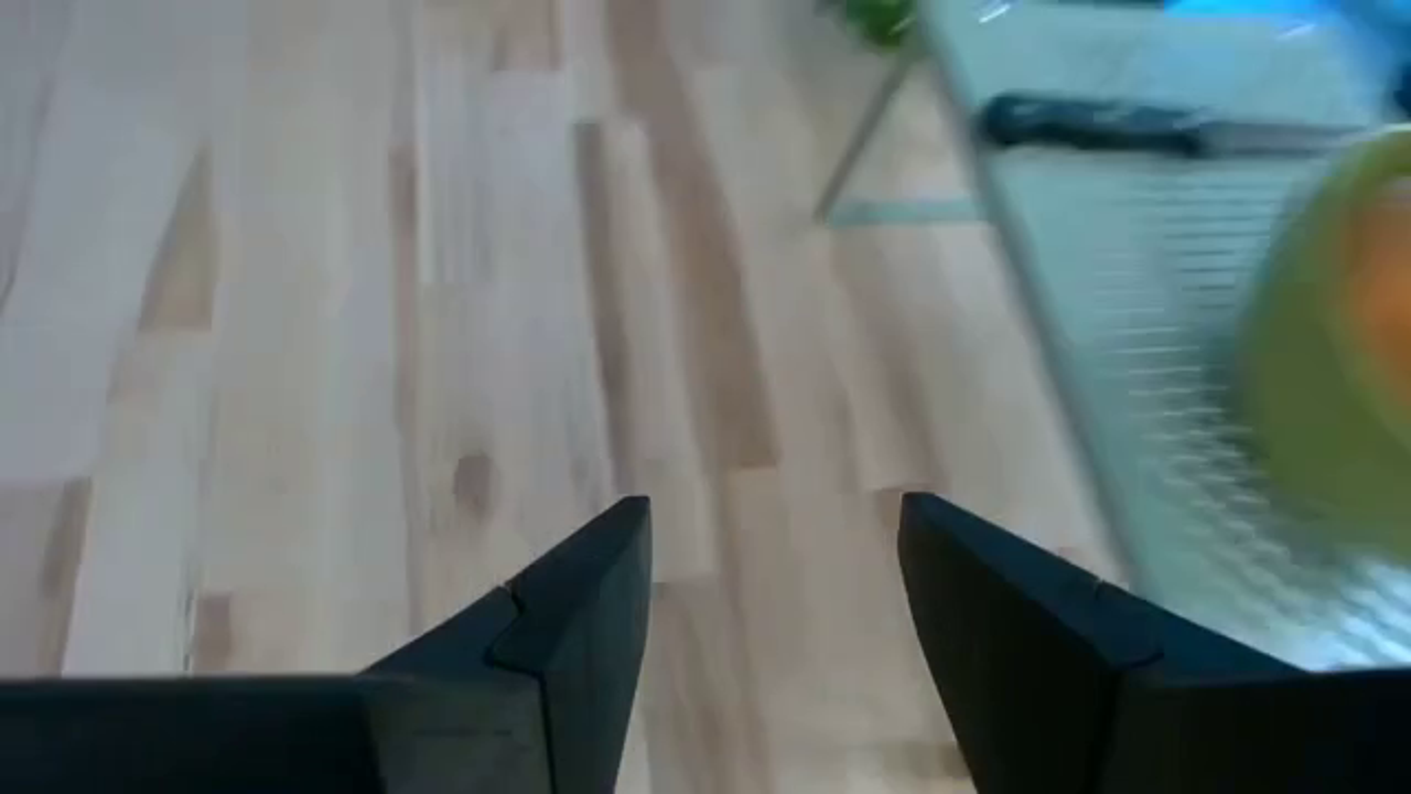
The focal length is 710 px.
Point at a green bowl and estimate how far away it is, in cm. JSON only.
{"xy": [1326, 415], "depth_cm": 17.9}
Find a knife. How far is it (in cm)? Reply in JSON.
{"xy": [1046, 120], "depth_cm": 27.3}
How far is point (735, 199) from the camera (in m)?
0.434
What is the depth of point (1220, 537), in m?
0.226
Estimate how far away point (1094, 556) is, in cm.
38.7
